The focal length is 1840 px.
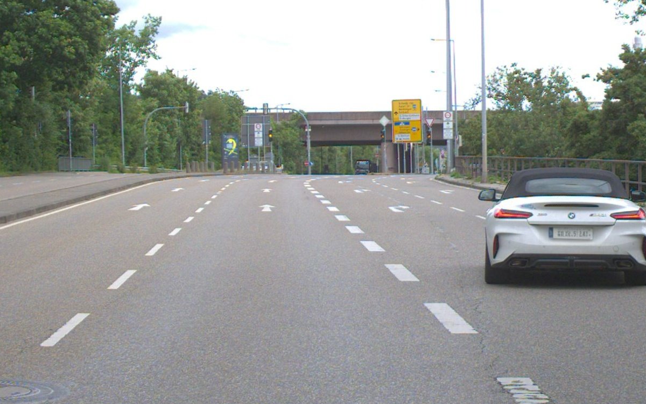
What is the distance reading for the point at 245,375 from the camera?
12.4 metres

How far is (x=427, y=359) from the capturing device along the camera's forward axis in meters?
13.5

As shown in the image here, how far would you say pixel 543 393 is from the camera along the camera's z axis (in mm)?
11559

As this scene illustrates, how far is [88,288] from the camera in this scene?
19639 mm

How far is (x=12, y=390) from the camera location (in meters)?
11.5

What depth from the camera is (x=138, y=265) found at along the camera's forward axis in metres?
23.5

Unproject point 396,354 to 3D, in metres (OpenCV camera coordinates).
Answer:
(0.55, 1.12, 13.66)

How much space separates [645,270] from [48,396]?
9486 mm

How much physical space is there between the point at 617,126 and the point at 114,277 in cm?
3524

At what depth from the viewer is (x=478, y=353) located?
13849 millimetres

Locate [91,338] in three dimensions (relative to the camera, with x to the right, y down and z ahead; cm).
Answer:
(-183, 107, 1473)

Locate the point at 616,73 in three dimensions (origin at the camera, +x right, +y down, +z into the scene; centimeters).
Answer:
(867, -376, 5415)

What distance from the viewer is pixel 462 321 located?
1637cm

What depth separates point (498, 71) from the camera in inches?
2895
